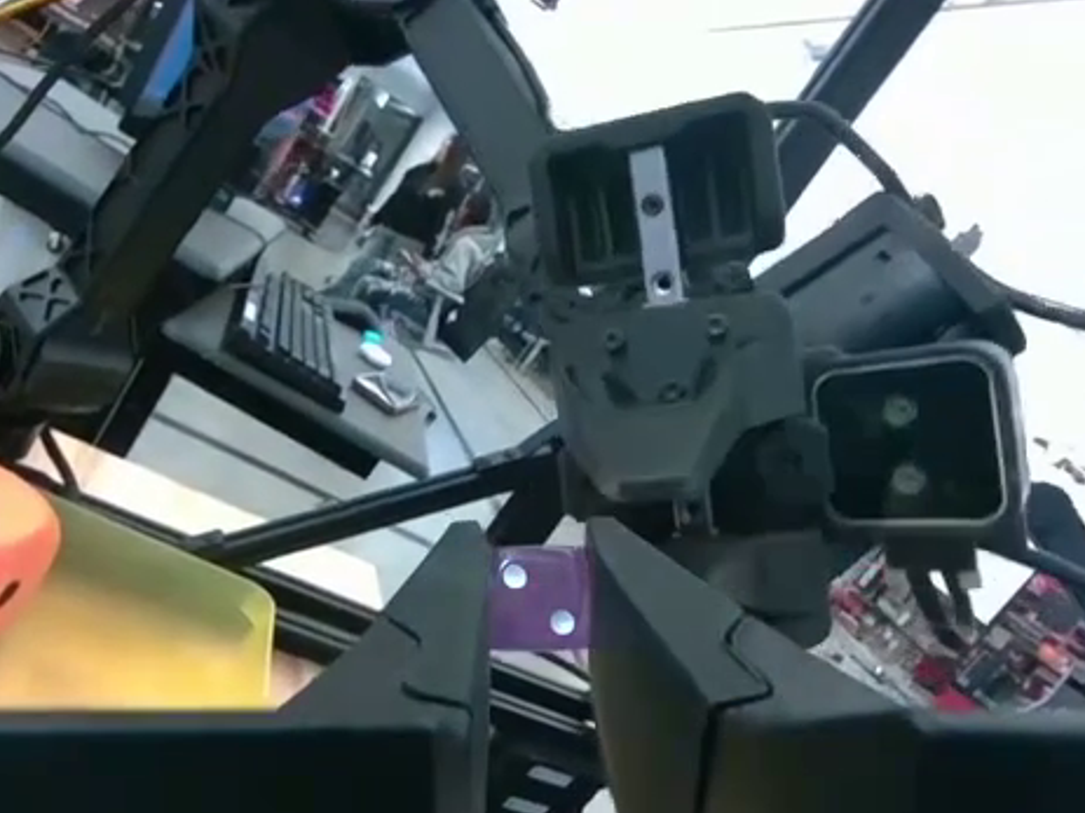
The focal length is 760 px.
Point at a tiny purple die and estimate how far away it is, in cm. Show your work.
Pixel: (540, 589)
Edge pixels: (540, 547), (540, 650)
Span in pixels = 650 - 547 = 103 px
Real span ≈ 1.3 cm
Depth = focal length × real span / span in pixels = 760 × 1.3 / 103 = 9.6 cm
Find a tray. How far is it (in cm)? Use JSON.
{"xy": [139, 633], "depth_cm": 49.4}
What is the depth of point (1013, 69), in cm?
345.0
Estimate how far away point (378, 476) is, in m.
0.96
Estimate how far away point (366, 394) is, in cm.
104.7
